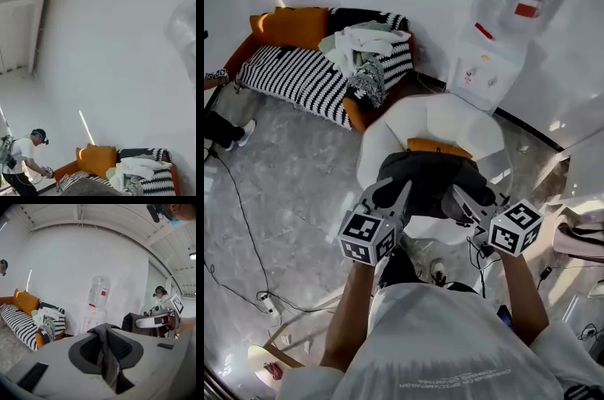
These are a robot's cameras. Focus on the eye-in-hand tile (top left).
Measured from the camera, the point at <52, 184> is 2.46 meters away.
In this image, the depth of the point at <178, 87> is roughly 0.88 meters.
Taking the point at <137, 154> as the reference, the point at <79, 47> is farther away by 0.42 meters.
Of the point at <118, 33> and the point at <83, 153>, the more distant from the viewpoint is the point at <83, 153>.
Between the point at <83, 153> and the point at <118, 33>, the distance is 1.48 meters.
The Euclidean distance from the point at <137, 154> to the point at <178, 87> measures 0.66 meters.
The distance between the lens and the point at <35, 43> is 2.33 meters.
